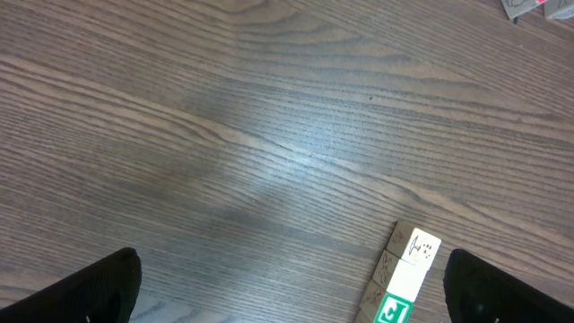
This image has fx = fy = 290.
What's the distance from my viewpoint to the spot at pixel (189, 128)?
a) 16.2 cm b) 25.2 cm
b
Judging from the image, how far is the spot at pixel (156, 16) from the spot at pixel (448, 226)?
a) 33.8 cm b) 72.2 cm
a
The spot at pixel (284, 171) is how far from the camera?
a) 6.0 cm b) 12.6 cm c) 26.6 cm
c
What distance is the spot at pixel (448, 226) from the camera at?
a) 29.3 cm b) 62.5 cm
a
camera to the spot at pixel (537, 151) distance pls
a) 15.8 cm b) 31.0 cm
b
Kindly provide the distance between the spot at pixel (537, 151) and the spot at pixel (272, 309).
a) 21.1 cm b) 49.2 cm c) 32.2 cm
c
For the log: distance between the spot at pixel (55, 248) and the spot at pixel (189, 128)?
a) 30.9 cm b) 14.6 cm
b
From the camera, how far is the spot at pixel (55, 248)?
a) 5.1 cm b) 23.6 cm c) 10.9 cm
b
